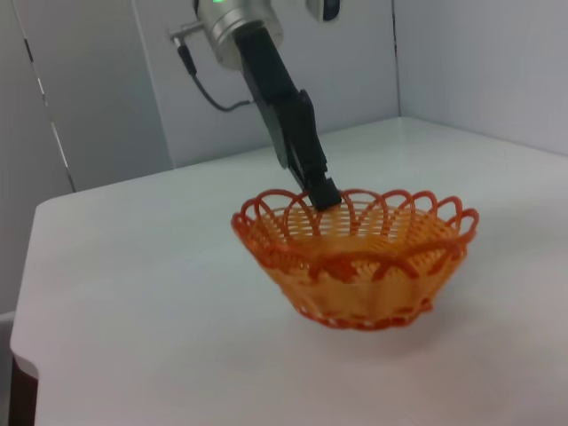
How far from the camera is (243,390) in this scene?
0.330m

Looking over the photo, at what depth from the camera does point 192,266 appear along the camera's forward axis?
502mm

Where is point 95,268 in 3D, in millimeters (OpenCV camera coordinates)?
(-191, 53, 531)

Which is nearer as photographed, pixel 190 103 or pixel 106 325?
pixel 106 325

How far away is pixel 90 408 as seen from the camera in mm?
337

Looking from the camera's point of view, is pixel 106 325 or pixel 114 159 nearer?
pixel 106 325

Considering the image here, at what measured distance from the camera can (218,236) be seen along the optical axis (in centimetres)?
56.0

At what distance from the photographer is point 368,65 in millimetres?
899

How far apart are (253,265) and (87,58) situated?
0.787 metres

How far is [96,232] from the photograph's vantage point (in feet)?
2.046

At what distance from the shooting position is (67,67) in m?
1.076

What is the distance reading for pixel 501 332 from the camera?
34.4 cm

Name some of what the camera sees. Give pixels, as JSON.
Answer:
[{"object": "basket", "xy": [355, 263]}]

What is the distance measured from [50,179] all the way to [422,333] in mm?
1023

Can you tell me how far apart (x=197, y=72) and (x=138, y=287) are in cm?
43.6

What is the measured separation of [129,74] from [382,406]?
0.982m

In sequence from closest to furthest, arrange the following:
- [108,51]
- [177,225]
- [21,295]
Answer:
[21,295] < [177,225] < [108,51]

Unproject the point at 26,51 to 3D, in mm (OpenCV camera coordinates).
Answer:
(-516, -318, 1063)
